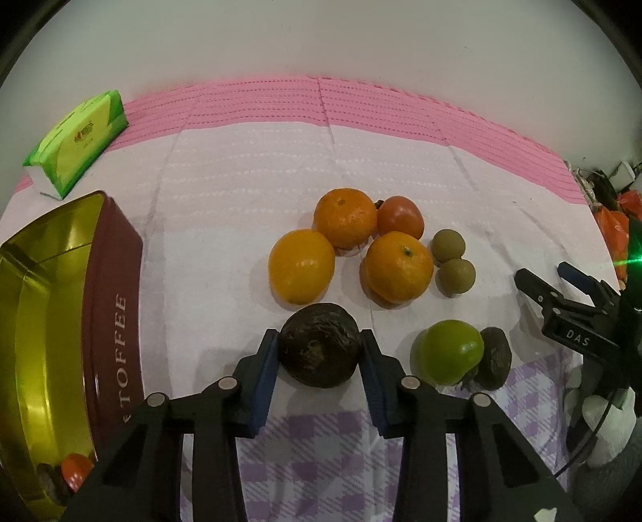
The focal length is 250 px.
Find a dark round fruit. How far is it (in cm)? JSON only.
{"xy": [319, 341], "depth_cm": 9.4}
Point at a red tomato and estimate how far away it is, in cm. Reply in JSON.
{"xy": [397, 213], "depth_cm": 13.1}
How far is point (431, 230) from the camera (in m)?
0.159
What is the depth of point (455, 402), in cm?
6.6
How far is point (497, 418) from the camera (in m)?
0.051
